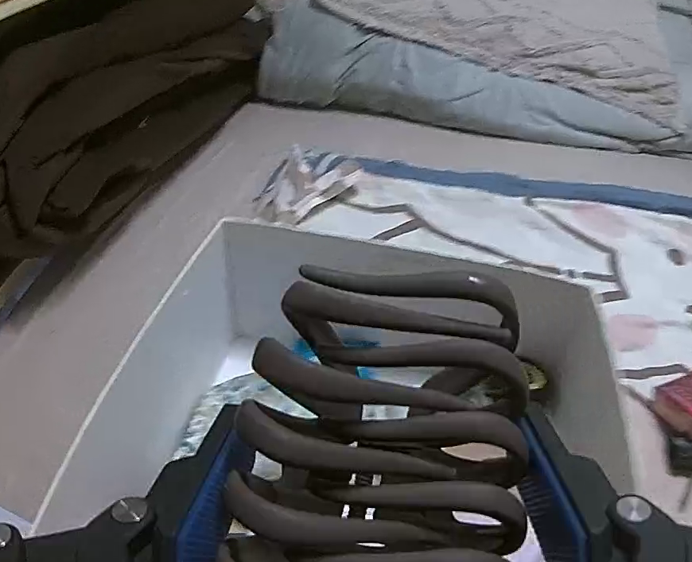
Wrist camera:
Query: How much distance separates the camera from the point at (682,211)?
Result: 52.0 centimetres
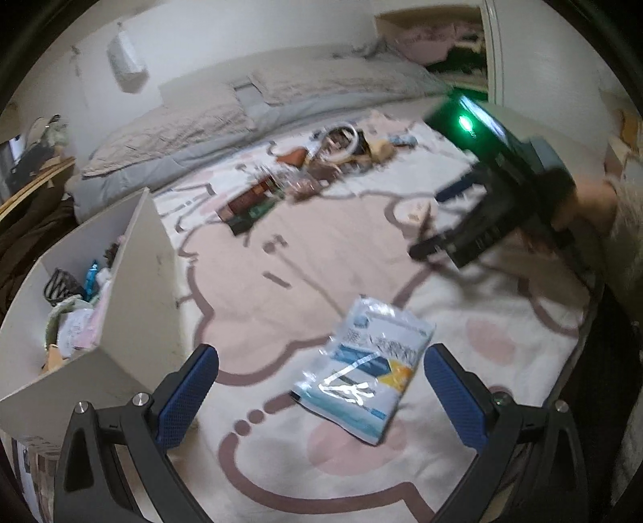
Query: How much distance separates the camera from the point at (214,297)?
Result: 24.1 centimetres
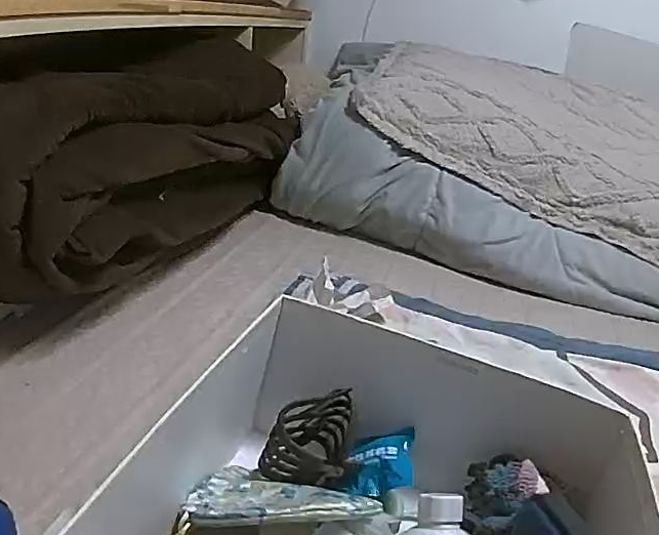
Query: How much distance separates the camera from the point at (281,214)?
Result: 97.6 centimetres
